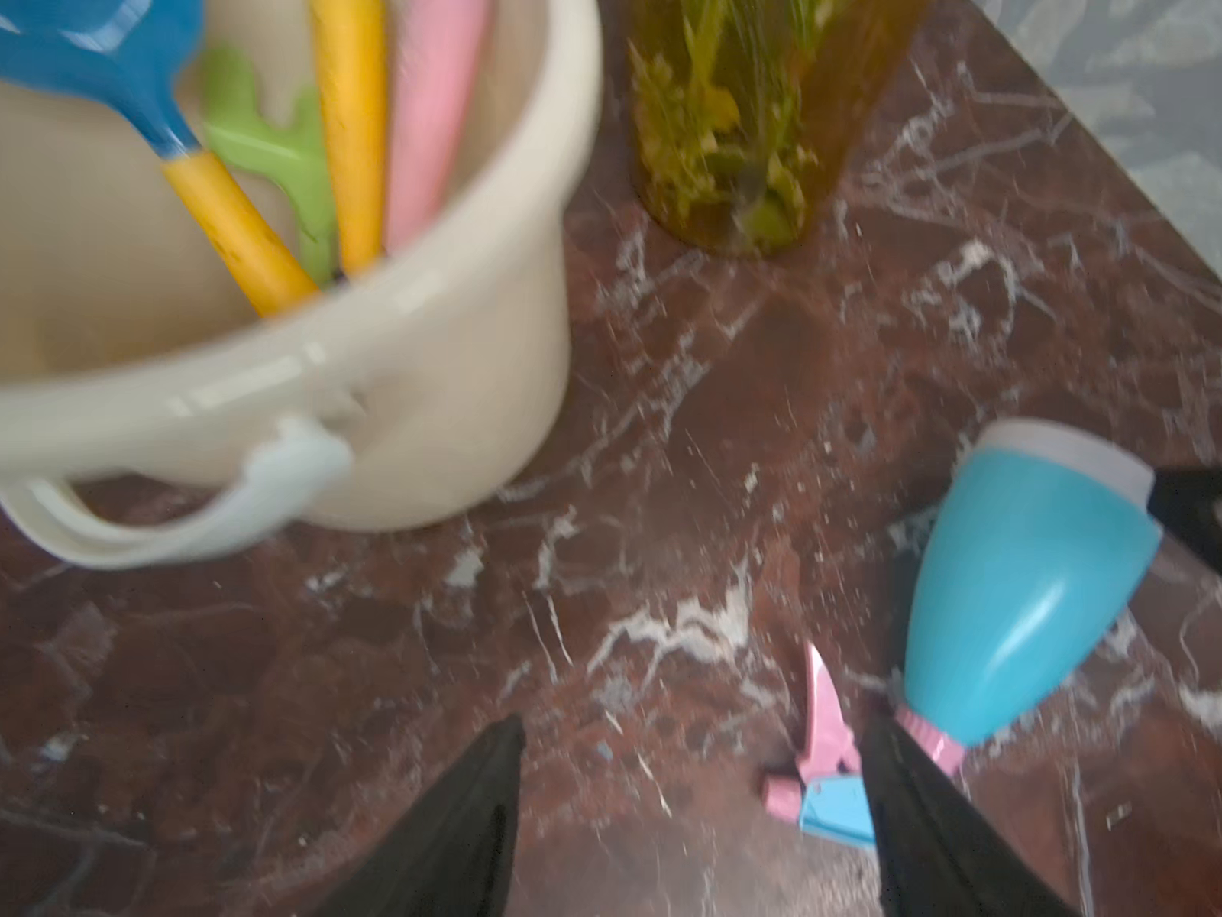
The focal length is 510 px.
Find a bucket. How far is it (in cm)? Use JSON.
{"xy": [337, 403], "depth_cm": 10.2}
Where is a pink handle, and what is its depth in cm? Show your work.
Pixel: (440, 97)
Opposite edges: (392, 121), (461, 129)
Span in pixels = sqrt((461 - 392)**2 + (129 - 121)**2) = 69 px
True span ~ 2.4 cm
Distance from the camera = focal length * true span / span in pixels = 510 * 2.4 / 69 = 17.7 cm
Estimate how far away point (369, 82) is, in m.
0.20
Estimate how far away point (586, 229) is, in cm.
33.7
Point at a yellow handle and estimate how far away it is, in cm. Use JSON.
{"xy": [358, 208], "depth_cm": 21.3}
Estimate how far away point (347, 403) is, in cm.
10.5
